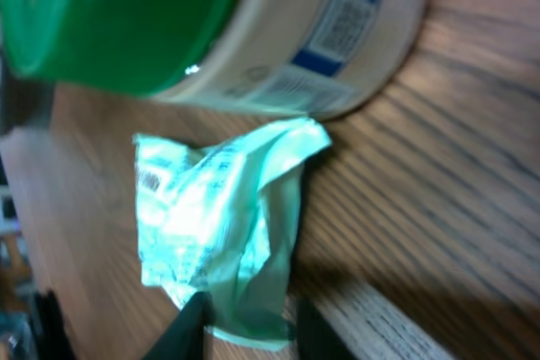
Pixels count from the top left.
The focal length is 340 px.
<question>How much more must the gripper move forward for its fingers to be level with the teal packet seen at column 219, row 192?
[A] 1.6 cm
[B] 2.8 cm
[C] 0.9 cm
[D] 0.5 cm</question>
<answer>[B]</answer>
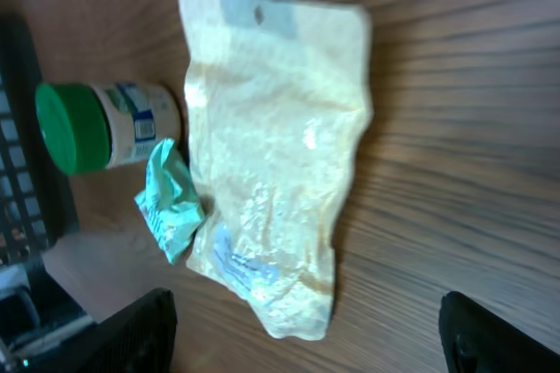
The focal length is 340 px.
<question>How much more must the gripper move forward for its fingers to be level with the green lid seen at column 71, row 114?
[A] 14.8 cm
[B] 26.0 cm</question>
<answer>[A]</answer>
